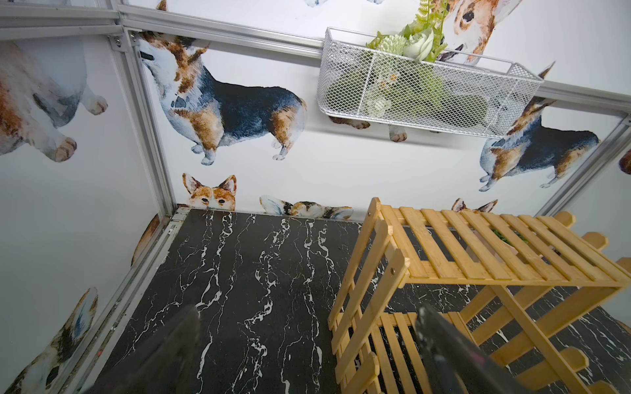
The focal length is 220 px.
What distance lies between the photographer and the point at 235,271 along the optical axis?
19.59 inches

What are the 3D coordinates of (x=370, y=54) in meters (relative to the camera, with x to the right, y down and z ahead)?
(0.099, -0.209, 0.354)

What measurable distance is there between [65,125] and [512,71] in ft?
2.65

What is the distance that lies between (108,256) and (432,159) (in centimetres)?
79.8

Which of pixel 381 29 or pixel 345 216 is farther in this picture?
pixel 345 216

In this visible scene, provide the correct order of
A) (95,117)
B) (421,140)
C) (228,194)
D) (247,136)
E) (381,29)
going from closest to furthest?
1. (95,117)
2. (381,29)
3. (247,136)
4. (421,140)
5. (228,194)

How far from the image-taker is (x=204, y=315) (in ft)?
1.37

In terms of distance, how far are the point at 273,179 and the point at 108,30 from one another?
41.3 centimetres

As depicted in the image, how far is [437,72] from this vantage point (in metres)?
0.37

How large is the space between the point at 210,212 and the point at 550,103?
3.053ft

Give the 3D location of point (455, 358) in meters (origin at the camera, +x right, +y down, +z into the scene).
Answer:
(0.048, 0.050, 0.071)

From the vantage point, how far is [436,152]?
61.1 cm

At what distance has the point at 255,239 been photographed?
0.57m

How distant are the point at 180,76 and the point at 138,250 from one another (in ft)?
1.29

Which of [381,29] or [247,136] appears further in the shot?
[247,136]

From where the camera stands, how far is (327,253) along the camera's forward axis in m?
0.57

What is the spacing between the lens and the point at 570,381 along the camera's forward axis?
29.1cm

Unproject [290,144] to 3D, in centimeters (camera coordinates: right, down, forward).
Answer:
(-4.9, -11.6, 57.2)

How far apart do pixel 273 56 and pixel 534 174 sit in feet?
2.69

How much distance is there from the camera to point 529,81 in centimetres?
38.5

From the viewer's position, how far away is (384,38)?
37.4cm

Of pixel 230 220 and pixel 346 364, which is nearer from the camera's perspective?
pixel 346 364

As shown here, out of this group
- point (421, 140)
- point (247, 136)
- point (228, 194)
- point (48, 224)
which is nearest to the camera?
point (48, 224)
